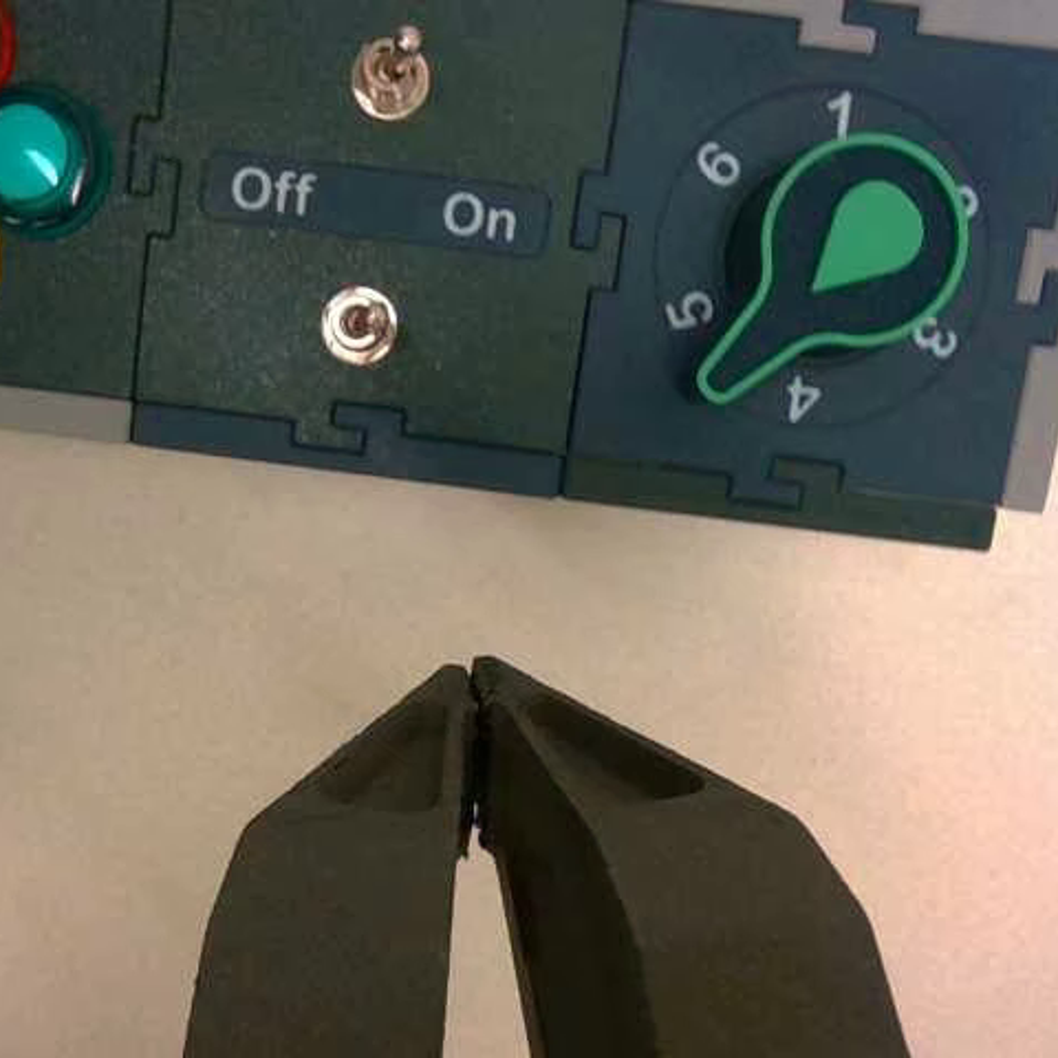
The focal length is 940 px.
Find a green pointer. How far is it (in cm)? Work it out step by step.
Pixel: (843, 298)
Opposite edges: (786, 175), (851, 346)
Size in pixels = sqrt((851 - 786)^2 + (346 - 175)^2) = 183 px
Real size: about 3.7 cm
Depth = focal length * real size / size in pixels = 940 * 3.7 / 183 = 19.0 cm
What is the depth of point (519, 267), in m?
0.209
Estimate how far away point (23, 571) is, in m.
0.306
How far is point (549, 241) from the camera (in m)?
0.208
